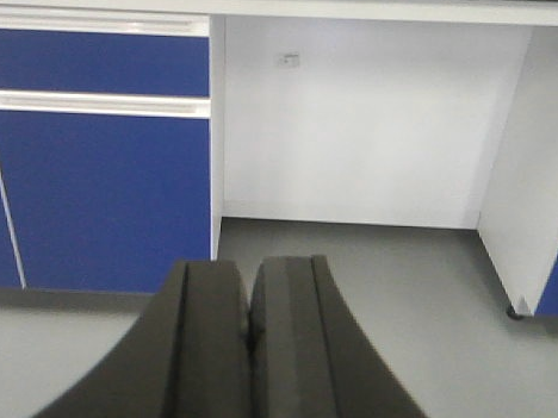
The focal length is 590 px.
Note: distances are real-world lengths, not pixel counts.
The segment joining the point at (10, 13) and the point at (296, 195) has a length of 0.818m.
As the crow flies, the point at (11, 153) to the point at (555, 209) is 1.003m.
From the lens, the point at (56, 26) is about 0.905m away.
The point at (296, 195) is more remote from the camera than the point at (154, 126) by 0.489m.
